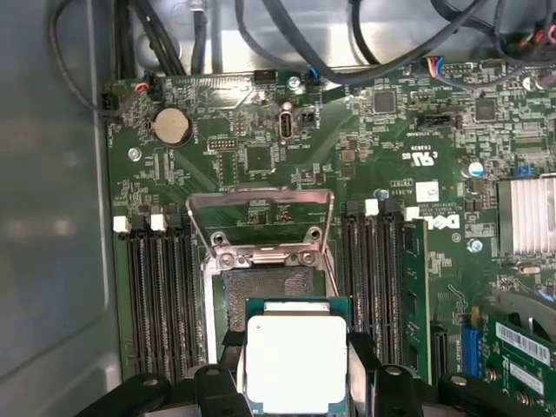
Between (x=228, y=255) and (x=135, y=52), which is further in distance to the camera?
(x=135, y=52)

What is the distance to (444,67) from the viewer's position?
0.199 meters

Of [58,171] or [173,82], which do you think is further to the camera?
[173,82]

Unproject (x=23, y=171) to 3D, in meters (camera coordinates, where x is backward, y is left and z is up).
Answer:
(-0.139, 0.104, 0.017)

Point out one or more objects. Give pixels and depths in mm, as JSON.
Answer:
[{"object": "cpu", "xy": [295, 365], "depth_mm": 141}, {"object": "open socket", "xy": [272, 287], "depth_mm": 198}]

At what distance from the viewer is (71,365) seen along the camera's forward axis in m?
0.164

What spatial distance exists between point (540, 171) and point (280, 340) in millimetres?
181

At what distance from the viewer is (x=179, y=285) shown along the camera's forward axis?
20.3cm

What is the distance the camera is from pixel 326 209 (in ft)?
0.661

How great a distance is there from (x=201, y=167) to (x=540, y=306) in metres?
0.181

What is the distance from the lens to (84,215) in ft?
0.598

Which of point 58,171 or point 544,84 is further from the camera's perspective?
point 544,84

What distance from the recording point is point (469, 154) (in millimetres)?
200

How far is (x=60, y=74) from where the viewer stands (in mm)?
166

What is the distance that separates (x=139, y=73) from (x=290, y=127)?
10.8 cm

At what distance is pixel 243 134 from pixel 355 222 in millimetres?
83

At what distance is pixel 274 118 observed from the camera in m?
0.201

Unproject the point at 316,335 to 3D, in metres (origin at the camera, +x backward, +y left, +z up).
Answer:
(-0.142, -0.016, -0.051)
